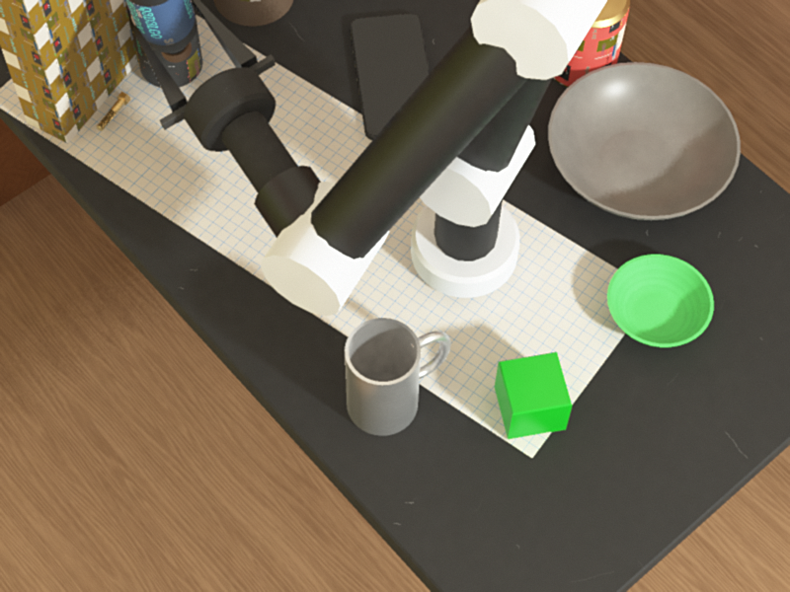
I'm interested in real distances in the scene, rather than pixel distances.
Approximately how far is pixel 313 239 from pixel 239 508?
3.317 ft

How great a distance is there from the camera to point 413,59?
5.156ft

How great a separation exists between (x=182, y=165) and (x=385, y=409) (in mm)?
368

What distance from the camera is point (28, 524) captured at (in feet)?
7.123

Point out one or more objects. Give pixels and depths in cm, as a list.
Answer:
- phone (387, 65): 156.7 cm
- cube (532, 395): 132.6 cm

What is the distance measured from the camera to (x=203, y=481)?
2.208m

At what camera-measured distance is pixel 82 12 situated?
1428mm

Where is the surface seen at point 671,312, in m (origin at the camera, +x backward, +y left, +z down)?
(-1.428, -0.265, 0.016)

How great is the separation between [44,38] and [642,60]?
0.873 m

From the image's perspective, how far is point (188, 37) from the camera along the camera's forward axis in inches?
55.04

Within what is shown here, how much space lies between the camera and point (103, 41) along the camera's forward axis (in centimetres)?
148.9

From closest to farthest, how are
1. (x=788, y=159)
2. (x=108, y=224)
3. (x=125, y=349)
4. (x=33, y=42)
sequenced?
(x=33, y=42) < (x=108, y=224) < (x=788, y=159) < (x=125, y=349)

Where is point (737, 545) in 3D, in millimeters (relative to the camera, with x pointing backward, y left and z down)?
(-2169, -499, 364)

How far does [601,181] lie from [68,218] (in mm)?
1191

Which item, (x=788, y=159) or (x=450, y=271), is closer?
(x=450, y=271)

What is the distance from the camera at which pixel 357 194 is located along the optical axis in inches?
48.11

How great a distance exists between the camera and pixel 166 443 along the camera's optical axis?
2.238m

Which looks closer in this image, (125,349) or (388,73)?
(388,73)
